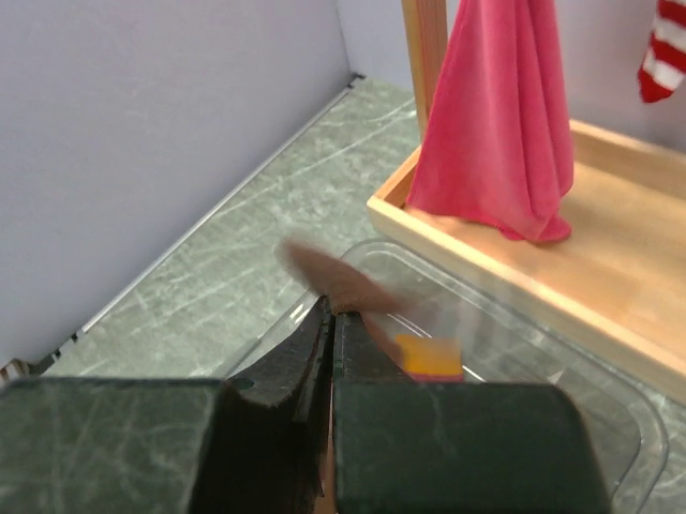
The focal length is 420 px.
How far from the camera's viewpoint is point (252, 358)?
1.649 feet

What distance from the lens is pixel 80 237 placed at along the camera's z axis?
1.845ft

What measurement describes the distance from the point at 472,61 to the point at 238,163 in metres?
0.458

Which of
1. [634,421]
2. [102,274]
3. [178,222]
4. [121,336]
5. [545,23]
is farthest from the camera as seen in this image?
[178,222]

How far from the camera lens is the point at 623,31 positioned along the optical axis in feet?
1.405

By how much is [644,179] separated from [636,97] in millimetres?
95

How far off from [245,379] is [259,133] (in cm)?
67.3

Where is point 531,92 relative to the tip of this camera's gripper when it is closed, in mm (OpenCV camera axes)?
(147, -146, 179)

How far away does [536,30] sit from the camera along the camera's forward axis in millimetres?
306

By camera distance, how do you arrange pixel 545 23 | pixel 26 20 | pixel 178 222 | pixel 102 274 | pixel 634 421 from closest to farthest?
pixel 545 23
pixel 634 421
pixel 26 20
pixel 102 274
pixel 178 222

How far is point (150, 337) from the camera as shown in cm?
55.4

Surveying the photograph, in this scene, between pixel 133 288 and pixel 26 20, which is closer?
pixel 26 20

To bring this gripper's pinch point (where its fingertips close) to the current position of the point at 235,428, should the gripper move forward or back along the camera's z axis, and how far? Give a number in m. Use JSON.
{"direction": "back", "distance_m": 0.110}

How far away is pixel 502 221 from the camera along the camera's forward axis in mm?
476

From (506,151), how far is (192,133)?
0.447m

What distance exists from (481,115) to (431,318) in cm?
22.3

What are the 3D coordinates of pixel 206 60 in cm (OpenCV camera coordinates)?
(-20.0, -26.9, 57.6)

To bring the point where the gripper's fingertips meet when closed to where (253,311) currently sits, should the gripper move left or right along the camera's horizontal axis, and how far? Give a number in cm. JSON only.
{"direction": "left", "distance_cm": 11.9}

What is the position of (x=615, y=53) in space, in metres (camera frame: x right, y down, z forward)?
(0.284, -0.217, 0.446)

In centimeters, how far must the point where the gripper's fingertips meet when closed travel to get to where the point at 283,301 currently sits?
39.6

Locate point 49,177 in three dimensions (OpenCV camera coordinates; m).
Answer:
(-0.364, -0.094, 0.503)

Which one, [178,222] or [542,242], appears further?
[178,222]

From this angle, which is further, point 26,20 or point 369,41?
point 369,41

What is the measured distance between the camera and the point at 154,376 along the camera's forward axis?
0.520 meters

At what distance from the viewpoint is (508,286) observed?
17.05 inches

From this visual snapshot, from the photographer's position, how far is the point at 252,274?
0.569m

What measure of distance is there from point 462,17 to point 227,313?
422 mm
